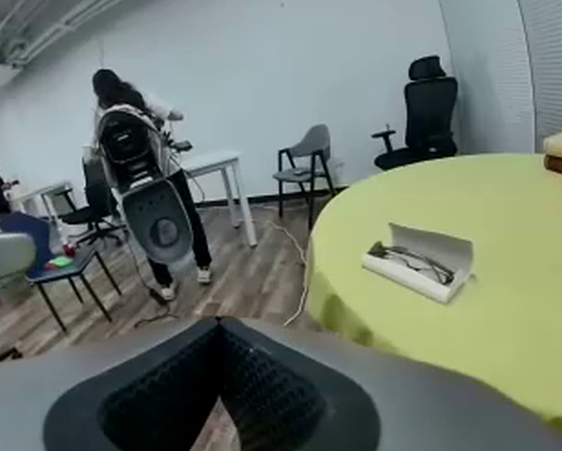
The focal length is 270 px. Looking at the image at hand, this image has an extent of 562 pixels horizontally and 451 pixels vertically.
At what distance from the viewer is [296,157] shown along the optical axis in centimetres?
270.1

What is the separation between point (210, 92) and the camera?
2.773 metres

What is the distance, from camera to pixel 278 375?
0.082m

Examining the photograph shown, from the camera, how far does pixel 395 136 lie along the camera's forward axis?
8.445ft

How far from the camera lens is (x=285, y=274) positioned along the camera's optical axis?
73.97 inches

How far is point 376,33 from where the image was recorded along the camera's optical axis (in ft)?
7.200

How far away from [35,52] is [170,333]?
16.560ft

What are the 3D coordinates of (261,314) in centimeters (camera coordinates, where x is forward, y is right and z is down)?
(156.2, -9.8, 50.7)

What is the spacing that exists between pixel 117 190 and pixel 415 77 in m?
2.511

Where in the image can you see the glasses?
(416,260)

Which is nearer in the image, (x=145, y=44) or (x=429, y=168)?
(x=429, y=168)

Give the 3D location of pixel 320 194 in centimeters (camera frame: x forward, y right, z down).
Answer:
(295.1, 42.1, -32.2)

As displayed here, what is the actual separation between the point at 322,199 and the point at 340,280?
2.418 m

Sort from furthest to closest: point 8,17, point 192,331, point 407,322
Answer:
point 8,17 → point 407,322 → point 192,331

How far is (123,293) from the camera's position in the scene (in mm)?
1903

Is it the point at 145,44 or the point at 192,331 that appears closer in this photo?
the point at 192,331

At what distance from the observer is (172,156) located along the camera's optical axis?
4.571ft

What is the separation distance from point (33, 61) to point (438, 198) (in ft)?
18.809
